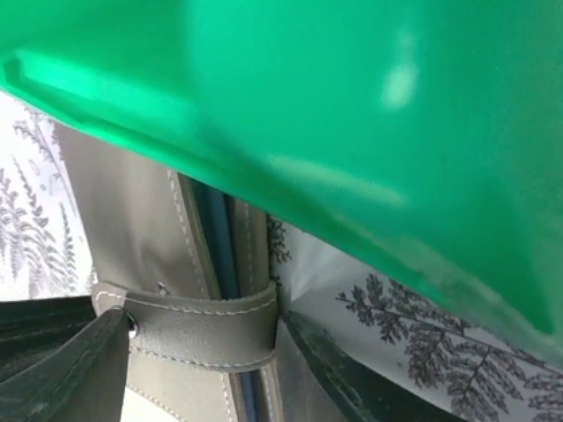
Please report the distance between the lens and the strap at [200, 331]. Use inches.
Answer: 5.4 inches, roughly.
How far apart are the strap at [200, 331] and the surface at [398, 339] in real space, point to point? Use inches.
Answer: My estimate is 1.8 inches.
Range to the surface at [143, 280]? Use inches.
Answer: It's about 5.8 inches away.
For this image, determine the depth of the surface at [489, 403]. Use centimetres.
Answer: Around 11.7 centimetres.
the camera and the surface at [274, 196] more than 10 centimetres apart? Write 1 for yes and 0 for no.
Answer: 0
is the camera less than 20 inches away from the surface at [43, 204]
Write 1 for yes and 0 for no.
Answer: 1
